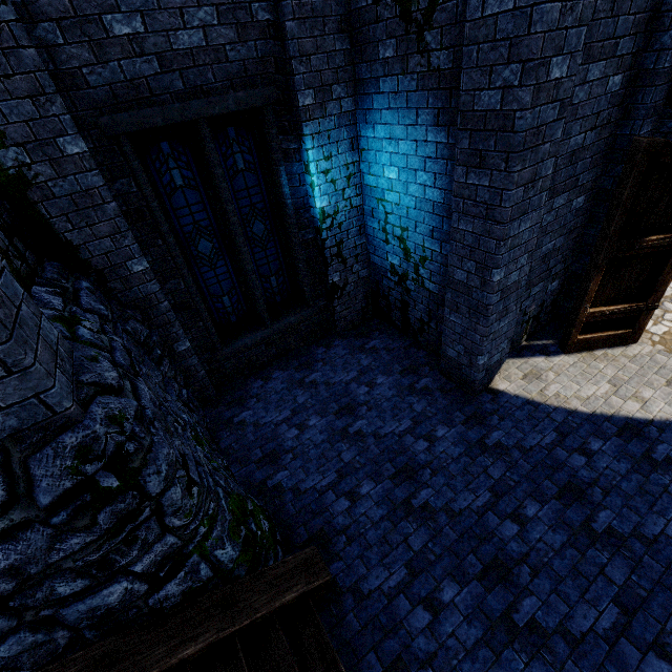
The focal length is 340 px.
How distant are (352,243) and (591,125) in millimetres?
3861

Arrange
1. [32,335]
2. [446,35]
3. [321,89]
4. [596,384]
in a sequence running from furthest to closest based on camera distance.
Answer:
[596,384] → [321,89] → [446,35] → [32,335]

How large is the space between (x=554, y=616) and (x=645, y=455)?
2627 mm

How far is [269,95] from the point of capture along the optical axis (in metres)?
4.76

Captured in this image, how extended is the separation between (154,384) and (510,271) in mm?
4749

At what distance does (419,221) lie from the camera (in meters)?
5.44

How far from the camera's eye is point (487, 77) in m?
3.38

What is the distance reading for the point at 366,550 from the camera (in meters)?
4.17

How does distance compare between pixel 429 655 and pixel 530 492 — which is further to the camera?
pixel 530 492

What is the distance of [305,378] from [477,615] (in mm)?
4320

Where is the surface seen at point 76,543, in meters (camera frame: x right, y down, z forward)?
(-1.77, 1.42, 2.29)

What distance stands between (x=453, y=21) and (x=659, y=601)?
21.4 feet

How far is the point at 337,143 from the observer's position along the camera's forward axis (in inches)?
216

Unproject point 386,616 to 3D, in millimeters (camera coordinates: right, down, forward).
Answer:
(553, 3051, 3650)

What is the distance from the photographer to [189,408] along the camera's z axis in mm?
5555

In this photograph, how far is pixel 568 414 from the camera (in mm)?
5273

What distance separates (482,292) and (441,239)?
1.14 m

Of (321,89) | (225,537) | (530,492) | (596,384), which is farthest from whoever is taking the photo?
(596,384)

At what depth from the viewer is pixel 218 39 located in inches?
168

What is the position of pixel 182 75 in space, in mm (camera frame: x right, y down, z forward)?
(-1942, -3294, 4242)

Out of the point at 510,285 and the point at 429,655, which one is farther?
the point at 510,285

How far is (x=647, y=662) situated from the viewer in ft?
10.3

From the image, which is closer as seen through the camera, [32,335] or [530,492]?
[32,335]
